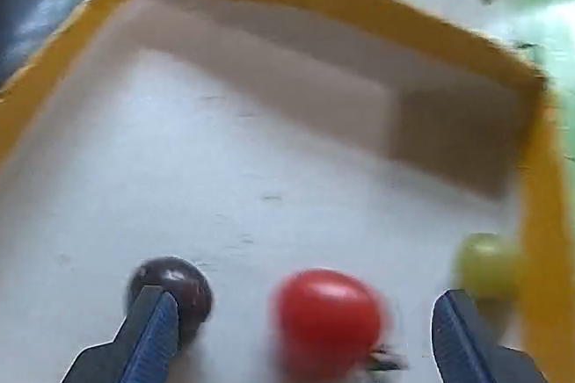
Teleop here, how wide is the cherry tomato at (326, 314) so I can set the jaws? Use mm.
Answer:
30mm
